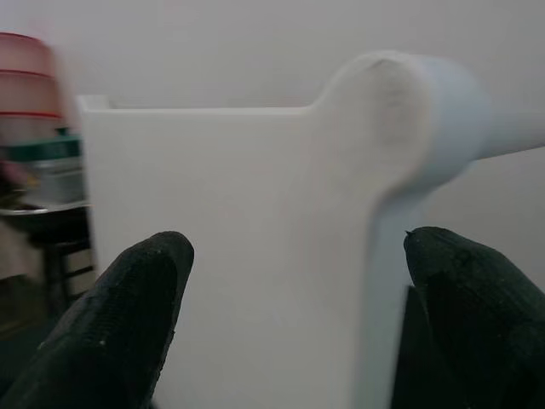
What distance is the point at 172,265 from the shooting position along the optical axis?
0.084 m

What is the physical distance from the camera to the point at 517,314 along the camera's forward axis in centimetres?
6.1

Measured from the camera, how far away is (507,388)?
0.061 metres

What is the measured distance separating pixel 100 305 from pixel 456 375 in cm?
7.5

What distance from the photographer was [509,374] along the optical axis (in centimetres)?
6.1

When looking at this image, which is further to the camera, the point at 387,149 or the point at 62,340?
the point at 387,149

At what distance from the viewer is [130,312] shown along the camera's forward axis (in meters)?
0.066

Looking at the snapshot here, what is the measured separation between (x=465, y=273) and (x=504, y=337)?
0.014 m

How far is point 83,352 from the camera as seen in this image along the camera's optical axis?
0.058 metres

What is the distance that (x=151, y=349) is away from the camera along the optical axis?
70 mm

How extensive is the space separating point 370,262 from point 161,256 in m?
0.083

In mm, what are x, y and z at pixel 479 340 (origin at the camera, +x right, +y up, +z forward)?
(40, -27, 68)

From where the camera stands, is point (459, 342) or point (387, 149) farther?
point (387, 149)

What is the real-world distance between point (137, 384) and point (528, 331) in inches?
2.79

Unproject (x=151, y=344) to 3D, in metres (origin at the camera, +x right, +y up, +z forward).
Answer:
(-0.025, -0.029, 0.070)

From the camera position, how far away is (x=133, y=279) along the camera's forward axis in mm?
71

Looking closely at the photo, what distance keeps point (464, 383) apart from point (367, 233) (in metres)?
0.063

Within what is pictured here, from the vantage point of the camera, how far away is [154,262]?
0.256 feet

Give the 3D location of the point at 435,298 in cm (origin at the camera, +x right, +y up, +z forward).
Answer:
(3.8, -2.2, 8.1)
